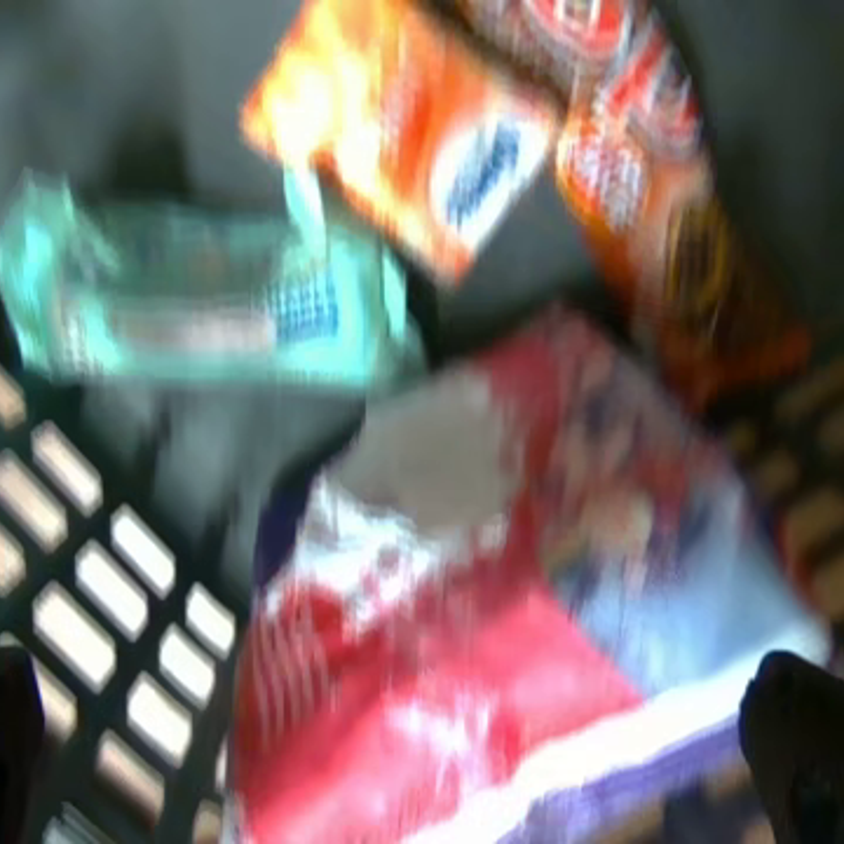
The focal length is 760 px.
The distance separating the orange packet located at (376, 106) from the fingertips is 6.6 inches.
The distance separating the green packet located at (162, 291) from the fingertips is 5.7 inches.
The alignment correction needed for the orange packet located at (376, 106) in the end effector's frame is 0.1 inches left and 2.3 inches up.
